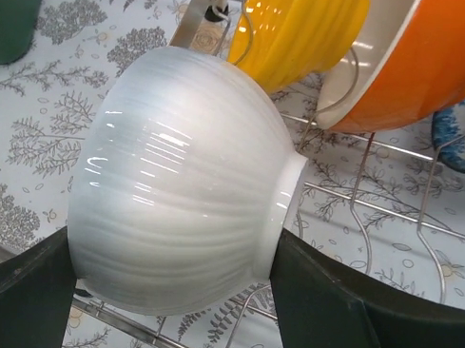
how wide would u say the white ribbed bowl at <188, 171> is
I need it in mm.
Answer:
Best guess: 73 mm.
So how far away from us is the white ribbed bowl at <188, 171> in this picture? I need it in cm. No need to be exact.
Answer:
About 12 cm.
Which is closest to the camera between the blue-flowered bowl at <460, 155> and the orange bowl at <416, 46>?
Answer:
That would be the orange bowl.
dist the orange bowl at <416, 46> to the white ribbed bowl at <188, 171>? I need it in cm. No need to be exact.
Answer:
Around 12 cm.
